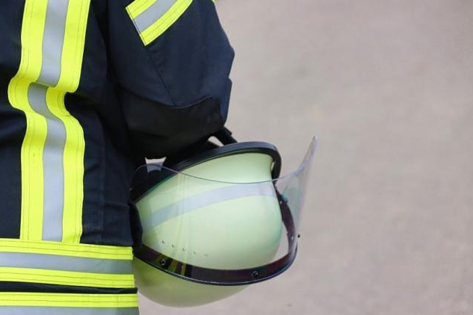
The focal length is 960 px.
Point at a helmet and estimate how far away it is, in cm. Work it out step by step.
Pixel: (216, 222)
Opposite edges: (135, 276), (316, 142)
Apparent size = sqrt((316 - 135)**2 + (276 - 142)**2) = 225 px
Real size ~ 31.0 cm
Depth = focal length * real size / apparent size = 960 * 31.0 / 225 = 132.3 cm
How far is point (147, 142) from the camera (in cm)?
128.5
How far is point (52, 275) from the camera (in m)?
1.093
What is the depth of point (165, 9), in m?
1.180
